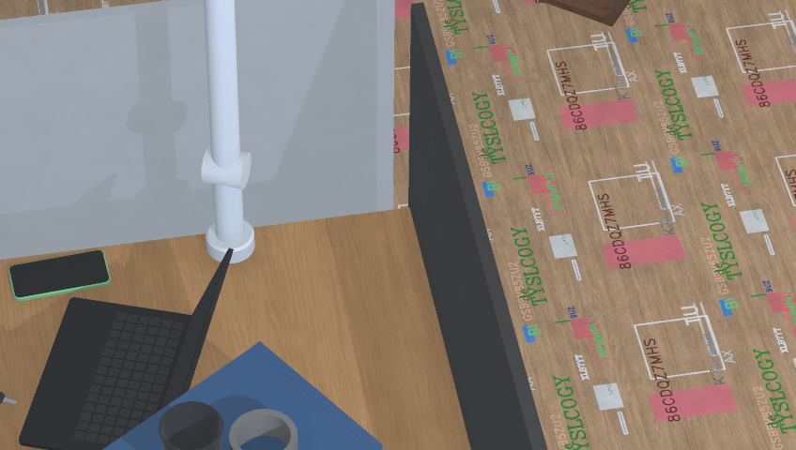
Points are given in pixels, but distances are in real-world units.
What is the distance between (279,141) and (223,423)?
3.273 feet

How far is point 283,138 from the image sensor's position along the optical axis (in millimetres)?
4838

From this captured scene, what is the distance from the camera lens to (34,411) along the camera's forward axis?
170.28 inches

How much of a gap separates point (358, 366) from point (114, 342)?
1.273 feet

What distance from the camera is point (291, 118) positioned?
15.770 feet

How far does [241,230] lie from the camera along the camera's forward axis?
4.53 m

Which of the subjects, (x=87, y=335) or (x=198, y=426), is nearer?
(x=198, y=426)

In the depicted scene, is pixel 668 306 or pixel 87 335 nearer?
pixel 87 335

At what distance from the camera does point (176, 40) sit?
15.179ft

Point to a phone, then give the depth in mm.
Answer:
(59, 275), 4523 mm

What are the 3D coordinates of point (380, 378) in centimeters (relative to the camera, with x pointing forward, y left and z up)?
(439.0, 2.7, -24.1)

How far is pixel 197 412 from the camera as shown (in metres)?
3.84

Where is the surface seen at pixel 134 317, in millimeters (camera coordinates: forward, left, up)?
(4456, 420, -147)

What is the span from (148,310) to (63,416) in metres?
0.25

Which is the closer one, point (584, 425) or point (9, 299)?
point (9, 299)

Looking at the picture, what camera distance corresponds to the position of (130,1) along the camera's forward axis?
5.96m

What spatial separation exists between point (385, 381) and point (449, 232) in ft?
0.98

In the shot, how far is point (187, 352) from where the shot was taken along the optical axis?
4.29m
